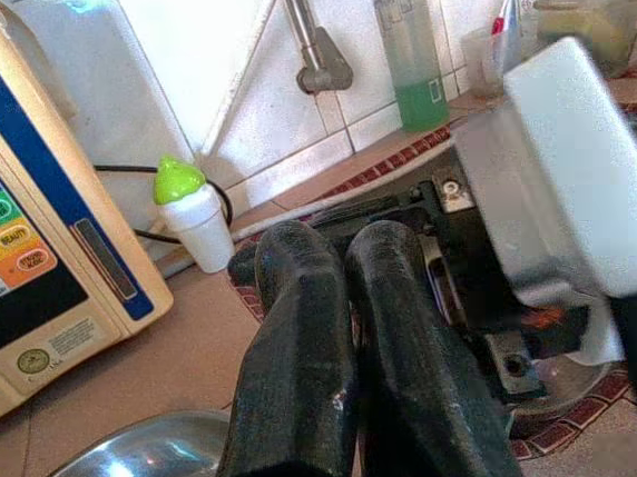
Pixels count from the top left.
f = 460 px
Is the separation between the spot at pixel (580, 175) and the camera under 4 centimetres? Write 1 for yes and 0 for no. 0
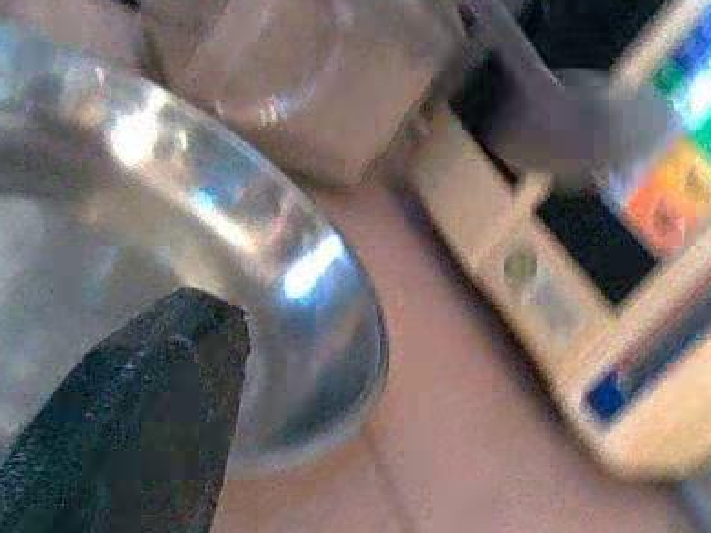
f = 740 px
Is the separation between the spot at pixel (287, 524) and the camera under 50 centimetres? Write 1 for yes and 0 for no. 1
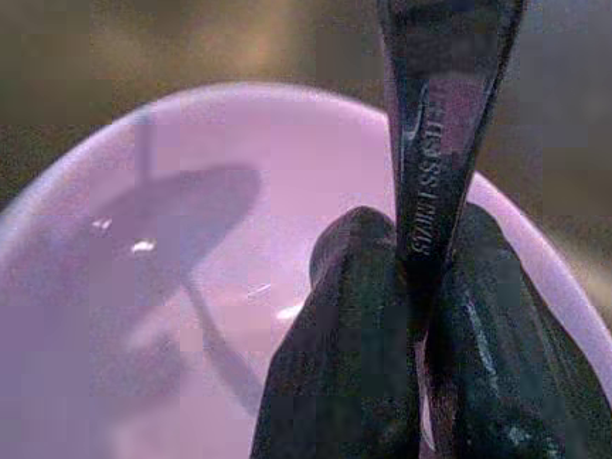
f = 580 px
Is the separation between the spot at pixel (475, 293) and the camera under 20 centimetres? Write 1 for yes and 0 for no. 1
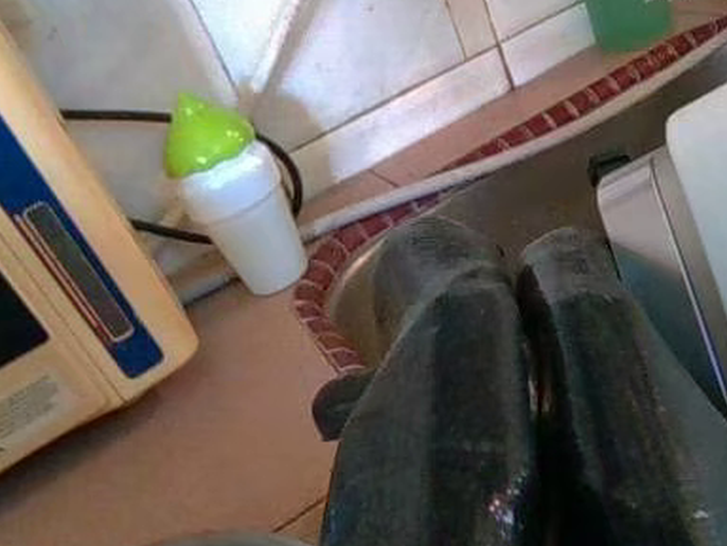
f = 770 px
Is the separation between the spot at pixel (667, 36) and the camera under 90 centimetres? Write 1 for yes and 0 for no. 1
